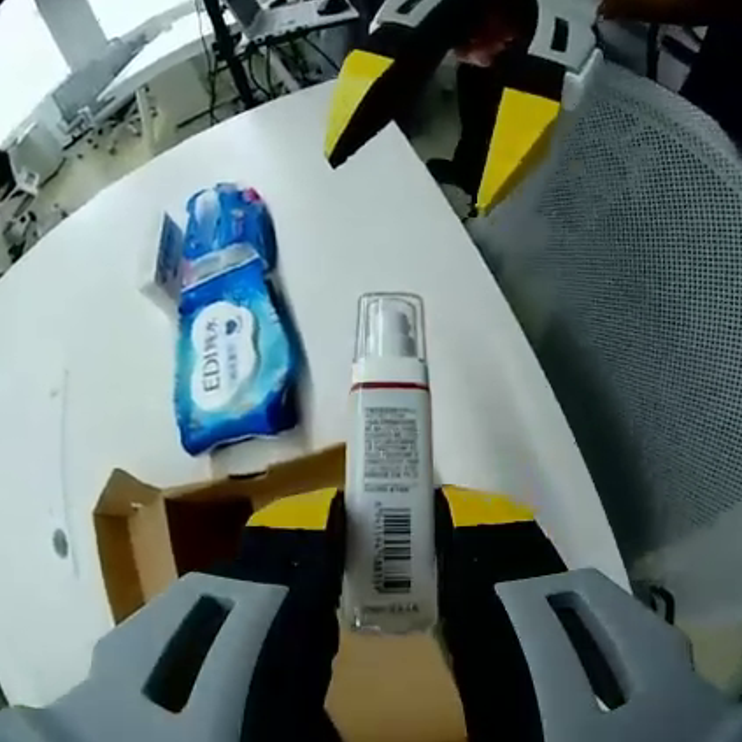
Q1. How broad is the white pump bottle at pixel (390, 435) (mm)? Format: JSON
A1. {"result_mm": 26}

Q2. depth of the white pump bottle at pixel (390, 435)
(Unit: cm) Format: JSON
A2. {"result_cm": 10.9}

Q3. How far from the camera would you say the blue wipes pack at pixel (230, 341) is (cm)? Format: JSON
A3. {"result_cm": 31.2}

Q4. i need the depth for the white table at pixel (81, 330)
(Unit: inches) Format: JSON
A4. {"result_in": 15.9}

